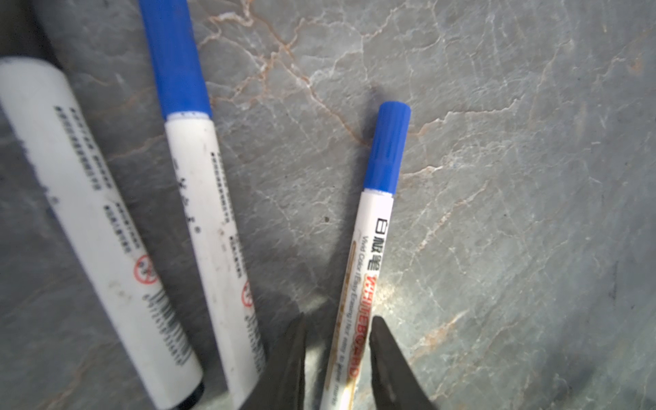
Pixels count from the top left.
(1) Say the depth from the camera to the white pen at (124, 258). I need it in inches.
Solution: 2.6 in
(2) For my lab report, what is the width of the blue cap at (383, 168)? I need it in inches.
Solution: 0.5 in
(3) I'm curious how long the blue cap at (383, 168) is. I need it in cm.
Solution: 3.4 cm
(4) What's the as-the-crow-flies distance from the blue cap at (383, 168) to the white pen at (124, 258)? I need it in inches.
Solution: 3.5 in
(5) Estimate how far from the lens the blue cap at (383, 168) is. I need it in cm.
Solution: 9.3 cm
